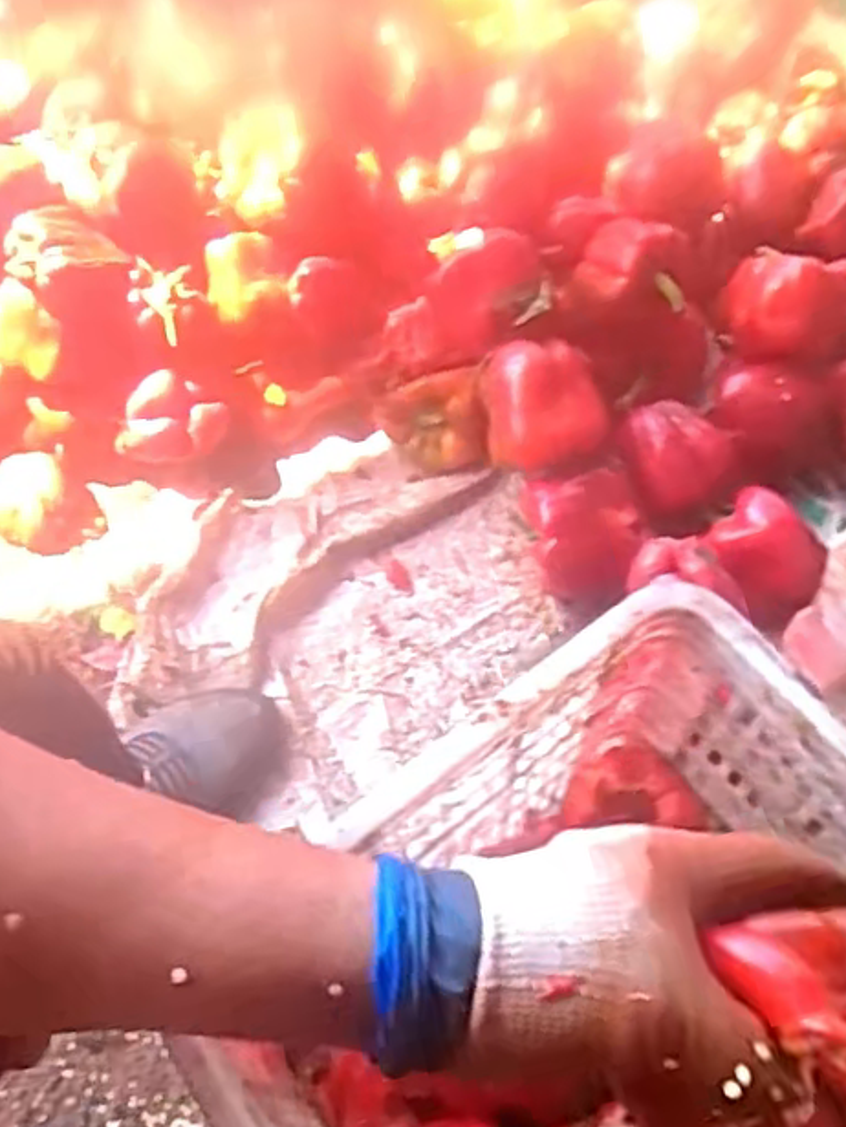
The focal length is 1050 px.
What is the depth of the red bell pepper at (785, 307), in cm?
86.7
